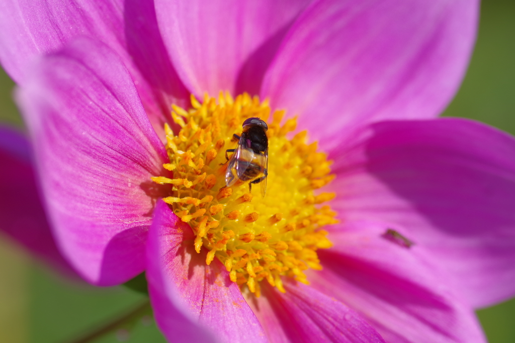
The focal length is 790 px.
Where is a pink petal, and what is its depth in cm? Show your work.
Position in the image: (94, 159)
Endpoints: (73, 42), (116, 282)
Size in pixels = √((116 - 73)² + (282 - 42)²) = 244 px
Real size ≈ 3.0 cm
Distance from the camera = focal length · real size / size in pixels = 790 · 3.0 / 244 = 9.7 cm
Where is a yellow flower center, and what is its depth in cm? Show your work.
Position in the image: (240, 211)
Endpoints: (191, 97), (307, 281)
Size in pixels = √((307 - 191)² + (281 - 97)²) = 218 px
Real size ≈ 3.2 cm
Distance from the camera = focal length · real size / size in pixels = 790 · 3.2 / 218 = 11.6 cm
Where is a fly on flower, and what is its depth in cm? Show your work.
Position in the image: (249, 155)
Endpoints: (249, 191), (256, 118)
Size in pixels = √((256 - 249)² + (191 - 118)²) = 73 px
Real size ≈ 1.0 cm
Distance from the camera = focal length · real size / size in pixels = 790 · 1.0 / 73 = 10.8 cm
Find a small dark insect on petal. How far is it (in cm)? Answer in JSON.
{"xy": [397, 238], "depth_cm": 12.6}
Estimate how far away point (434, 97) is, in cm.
13.4
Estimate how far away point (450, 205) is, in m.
0.129
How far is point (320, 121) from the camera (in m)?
0.132
